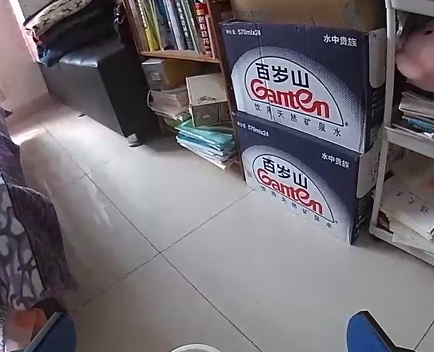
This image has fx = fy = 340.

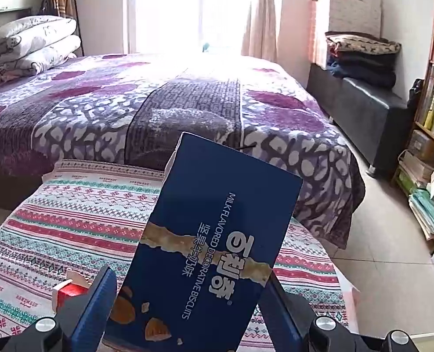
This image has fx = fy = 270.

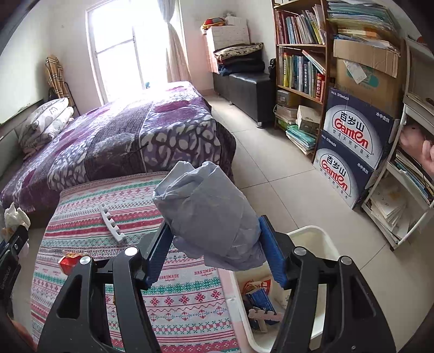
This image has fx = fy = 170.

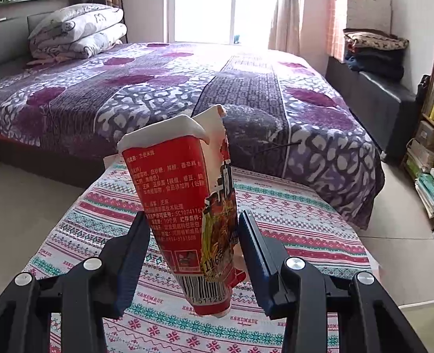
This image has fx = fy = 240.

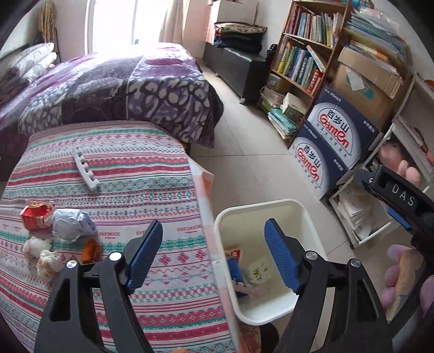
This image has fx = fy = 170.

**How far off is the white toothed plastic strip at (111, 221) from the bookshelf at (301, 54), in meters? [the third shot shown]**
Just about 1.235 metres.

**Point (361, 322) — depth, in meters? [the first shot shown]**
Looks like 0.093 metres.

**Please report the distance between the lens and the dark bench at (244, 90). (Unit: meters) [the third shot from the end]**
Looks like 1.244 metres.

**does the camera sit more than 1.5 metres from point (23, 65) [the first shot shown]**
Yes

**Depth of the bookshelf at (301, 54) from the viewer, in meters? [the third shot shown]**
Roughly 0.729 metres.

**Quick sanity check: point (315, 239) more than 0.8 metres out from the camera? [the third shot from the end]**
No

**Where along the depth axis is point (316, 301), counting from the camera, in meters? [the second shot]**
About 0.335 metres.

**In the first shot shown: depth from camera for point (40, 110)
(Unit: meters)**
I'd say 2.199 metres.

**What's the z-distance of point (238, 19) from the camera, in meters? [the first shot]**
The depth is 0.717 metres.

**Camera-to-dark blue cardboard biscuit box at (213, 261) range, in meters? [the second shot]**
0.100 metres, roughly.

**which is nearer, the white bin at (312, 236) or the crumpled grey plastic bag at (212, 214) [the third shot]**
It's the crumpled grey plastic bag.

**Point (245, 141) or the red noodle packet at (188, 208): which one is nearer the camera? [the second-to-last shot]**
It's the red noodle packet at (188, 208).

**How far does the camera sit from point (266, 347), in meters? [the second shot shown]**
Around 0.278 metres.

